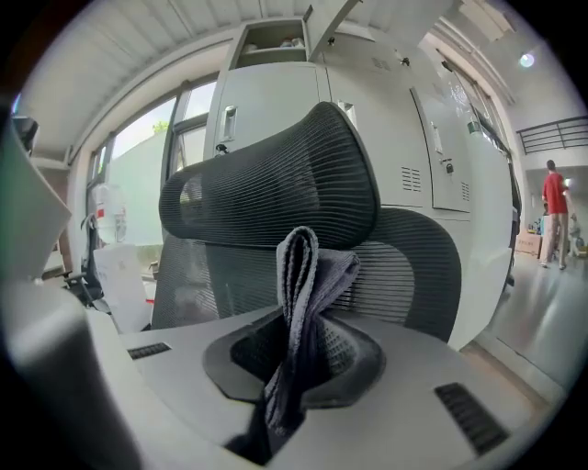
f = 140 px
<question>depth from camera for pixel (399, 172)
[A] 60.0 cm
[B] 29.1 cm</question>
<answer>[B] 29.1 cm</answer>
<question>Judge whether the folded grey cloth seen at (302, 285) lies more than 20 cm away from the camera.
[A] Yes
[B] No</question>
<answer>[B] No</answer>
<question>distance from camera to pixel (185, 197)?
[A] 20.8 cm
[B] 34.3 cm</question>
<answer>[A] 20.8 cm</answer>
